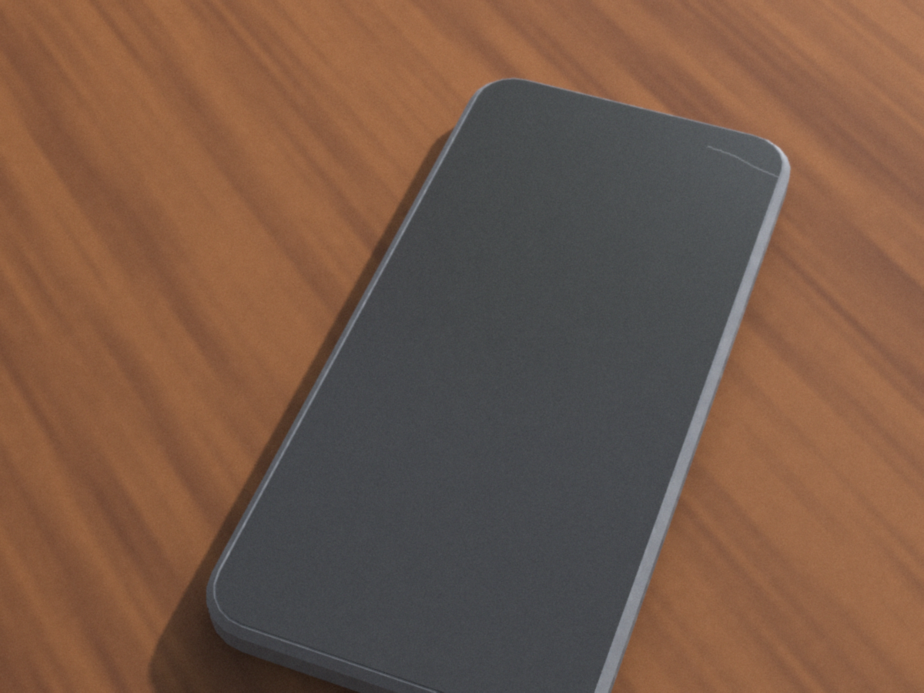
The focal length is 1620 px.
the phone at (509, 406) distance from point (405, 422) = 2.0 cm
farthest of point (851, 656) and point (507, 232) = point (507, 232)
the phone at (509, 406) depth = 31.2 cm
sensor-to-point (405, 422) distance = 31.0 cm
